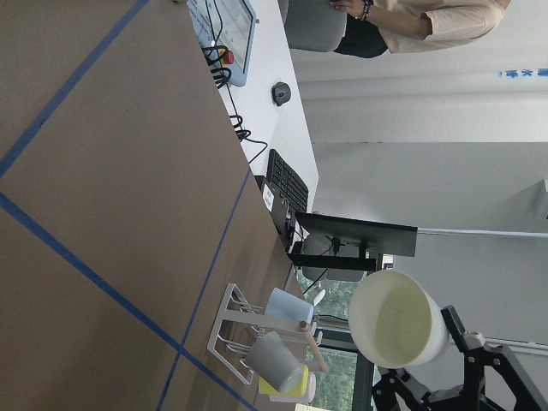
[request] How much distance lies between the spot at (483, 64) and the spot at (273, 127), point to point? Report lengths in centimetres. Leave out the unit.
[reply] 175
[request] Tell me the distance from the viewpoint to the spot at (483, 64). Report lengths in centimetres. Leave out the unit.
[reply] 236
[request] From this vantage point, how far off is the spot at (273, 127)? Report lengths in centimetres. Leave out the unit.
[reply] 128
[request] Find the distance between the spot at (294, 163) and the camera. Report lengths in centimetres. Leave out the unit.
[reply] 151
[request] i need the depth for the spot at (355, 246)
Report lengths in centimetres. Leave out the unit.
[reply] 130
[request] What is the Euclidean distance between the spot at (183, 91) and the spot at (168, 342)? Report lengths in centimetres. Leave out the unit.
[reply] 38
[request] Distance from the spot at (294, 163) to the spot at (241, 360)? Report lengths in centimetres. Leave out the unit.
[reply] 84
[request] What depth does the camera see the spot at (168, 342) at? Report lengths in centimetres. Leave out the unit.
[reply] 60
